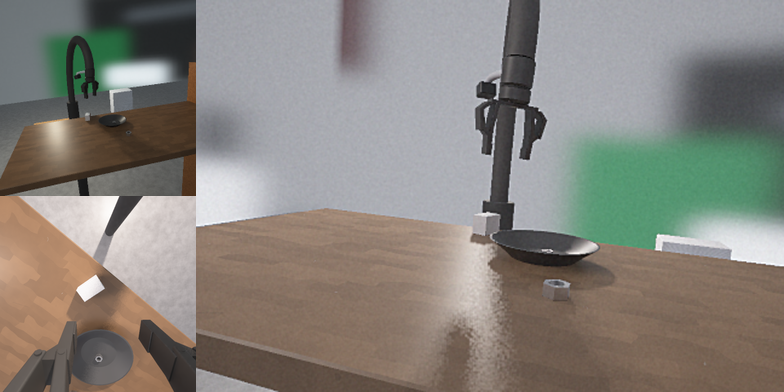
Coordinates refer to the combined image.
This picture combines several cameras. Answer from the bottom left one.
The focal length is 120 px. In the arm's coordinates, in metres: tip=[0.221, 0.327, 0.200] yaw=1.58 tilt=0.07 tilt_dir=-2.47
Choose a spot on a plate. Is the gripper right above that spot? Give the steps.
Plate: at (110, 353)
Spot straight below the gripper: (99, 294)
Gap right in the picture ≈ 0.030 m
Gap up in the picture ≈ -0.151 m
Picture right, in the arm's axes = (cos(yaw), sin(yaw)) = (cos(1.58), sin(1.58)) = (-0.009, 1.000)
Picture up, in the arm's axes = (-sin(yaw), cos(yaw)) = (-1.000, -0.009)
Move = gap right × picture right + gap up × picture up = 0.030 × (-0.009, 1.000) + (-0.151) × (-1.000, -0.009) = (0.151, 0.031) m
Goal = tip + move = (0.221, 0.327) + (0.151, 0.031) = (0.372, 0.358) m
Distance to move = √(0.151² + 0.031²) = 0.154 m
Lined up (within 0.02 m)? 0.154 ≥ 0.02, so no
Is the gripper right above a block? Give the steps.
Block: at (90, 288)
Spot straight below the gripper: (99, 294)
Gap right in the picture ≈ -0.019 m
Gap up in the picture ≈ 0.022 m
Picture right, in the arm's axes = (cos(yaw), sin(yaw)) = (cos(1.58), sin(1.58)) = (-0.009, 1.000)
Picture up, in the arm's axes = (-sin(yaw), cos(yaw)) = (-1.000, -0.009)
Move = gap right × picture right + gap up × picture up = -0.019 × (-0.009, 1.000) + 0.022 × (-1.000, -0.009) = (-0.022, -0.019) m
Goal = tip + move = (0.221, 0.327) + (-0.022, -0.019) = (0.199, 0.308) m
Distance to move = √((-0.022)² + (-0.019)²) = 0.029 m
Lined up (within 0.02 m)? 0.029 ≥ 0.02, so no
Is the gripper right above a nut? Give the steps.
Nut: at (98, 359)
Spot straight below the gripper: (99, 294)
Gap right in the picture ≈ 0.000 m
Gap up in the picture ≈ -0.166 m
Picture right, in the arm's axes = (cos(yaw), sin(yaw)) = (cos(1.58), sin(1.58)) = (-0.009, 1.000)
Picture up, in the arm's axes = (-sin(yaw), cos(yaw)) = (-1.000, -0.009)
Move = gap right × picture right + gap up × picture up = 0.000 × (-0.009, 1.000) + (-0.166) × (-1.000, -0.009) = (0.166, 0.001) m
Goal = tip + move = (0.221, 0.327) + (0.166, 0.001) = (0.387, 0.328) m
Distance to move = √(0.166² + 0.001²) = 0.166 m
Lined up (within 0.02 m)? 0.166 ≥ 0.02, so no
